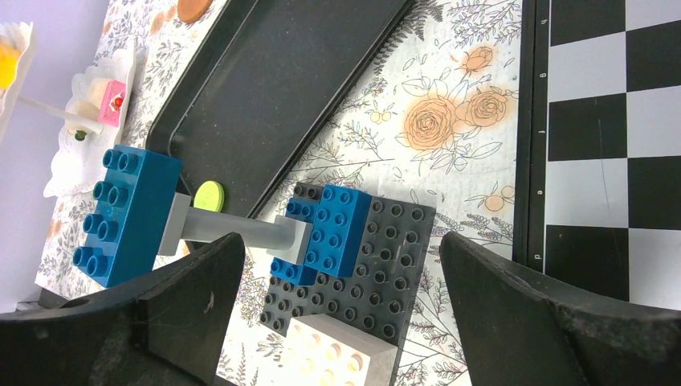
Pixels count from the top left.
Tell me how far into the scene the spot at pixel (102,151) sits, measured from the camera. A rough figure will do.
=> 23 inches
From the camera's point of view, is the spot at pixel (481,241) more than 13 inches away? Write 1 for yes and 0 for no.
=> 0
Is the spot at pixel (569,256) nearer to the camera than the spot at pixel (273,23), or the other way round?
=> The spot at pixel (569,256)
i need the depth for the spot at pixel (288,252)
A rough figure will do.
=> 10 inches
